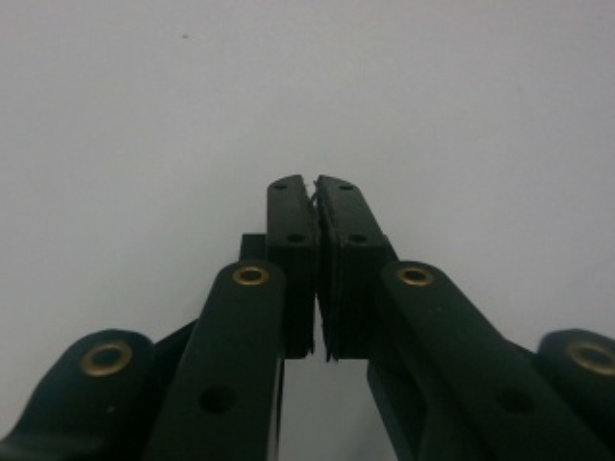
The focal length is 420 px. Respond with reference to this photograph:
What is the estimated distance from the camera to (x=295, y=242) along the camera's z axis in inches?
3.19

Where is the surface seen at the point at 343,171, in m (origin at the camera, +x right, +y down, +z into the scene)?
(0.012, -0.020, 0.145)

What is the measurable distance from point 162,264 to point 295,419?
0.06 meters

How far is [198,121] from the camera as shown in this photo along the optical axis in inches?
6.21

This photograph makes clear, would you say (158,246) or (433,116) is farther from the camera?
(433,116)

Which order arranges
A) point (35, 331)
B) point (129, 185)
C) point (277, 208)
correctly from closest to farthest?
point (277, 208), point (35, 331), point (129, 185)

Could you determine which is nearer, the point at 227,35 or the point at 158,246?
the point at 158,246

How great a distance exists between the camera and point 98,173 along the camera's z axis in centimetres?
14.6

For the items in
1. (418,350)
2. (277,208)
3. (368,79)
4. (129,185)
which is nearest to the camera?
(418,350)

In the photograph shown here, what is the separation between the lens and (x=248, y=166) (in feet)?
0.48

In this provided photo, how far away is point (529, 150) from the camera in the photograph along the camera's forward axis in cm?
14.9

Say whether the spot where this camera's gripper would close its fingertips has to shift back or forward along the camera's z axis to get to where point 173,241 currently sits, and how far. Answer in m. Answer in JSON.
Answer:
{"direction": "forward", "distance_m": 0.025}

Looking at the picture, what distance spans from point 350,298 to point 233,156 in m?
0.09

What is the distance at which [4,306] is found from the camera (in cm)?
12.2

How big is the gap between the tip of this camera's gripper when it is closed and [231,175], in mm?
47

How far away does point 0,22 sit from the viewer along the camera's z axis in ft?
0.63

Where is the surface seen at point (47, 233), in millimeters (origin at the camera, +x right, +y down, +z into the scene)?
(-88, 1, 134)

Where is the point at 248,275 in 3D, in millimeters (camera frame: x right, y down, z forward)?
(-11, 8, 76)

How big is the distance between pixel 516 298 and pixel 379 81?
9.5 cm

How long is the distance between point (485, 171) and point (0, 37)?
220mm

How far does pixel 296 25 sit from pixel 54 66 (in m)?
0.11

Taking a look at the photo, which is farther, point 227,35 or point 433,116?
point 227,35

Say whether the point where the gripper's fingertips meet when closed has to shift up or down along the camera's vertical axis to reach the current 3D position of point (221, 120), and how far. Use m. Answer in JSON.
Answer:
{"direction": "up", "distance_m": 0.038}

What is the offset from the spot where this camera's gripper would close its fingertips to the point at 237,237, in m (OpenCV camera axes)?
(-0.021, 0.007, 0.025)

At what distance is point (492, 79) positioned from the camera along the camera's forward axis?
16.6cm

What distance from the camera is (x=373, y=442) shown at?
10.5 cm
